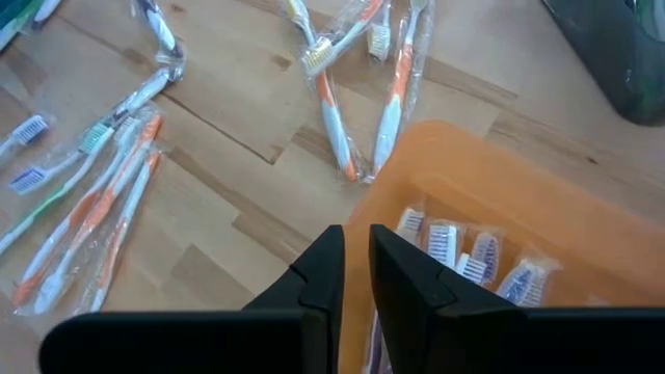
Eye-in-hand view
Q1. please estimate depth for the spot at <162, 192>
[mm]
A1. About 288 mm

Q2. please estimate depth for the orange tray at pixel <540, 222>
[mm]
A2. About 220 mm

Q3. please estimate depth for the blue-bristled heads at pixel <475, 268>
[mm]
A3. About 193 mm

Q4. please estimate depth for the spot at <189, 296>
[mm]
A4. About 258 mm

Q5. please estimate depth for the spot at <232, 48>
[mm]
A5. About 317 mm

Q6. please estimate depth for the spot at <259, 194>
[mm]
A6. About 270 mm

